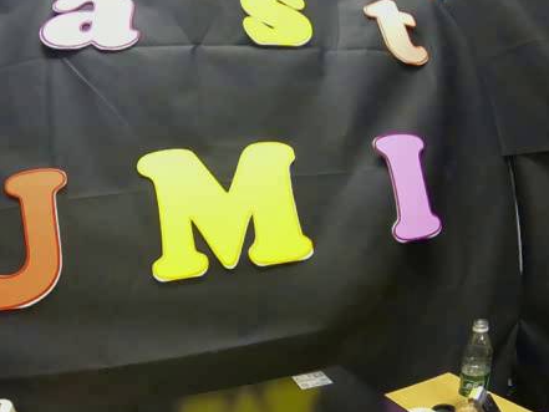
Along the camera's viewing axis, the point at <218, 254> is 72 centimeters out.
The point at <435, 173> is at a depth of 92 centimeters.
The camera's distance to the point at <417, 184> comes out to 90 centimeters.
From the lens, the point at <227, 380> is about 67 centimeters away.
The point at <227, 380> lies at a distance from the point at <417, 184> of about 64 centimeters.
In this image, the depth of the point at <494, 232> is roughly 98 centimeters.
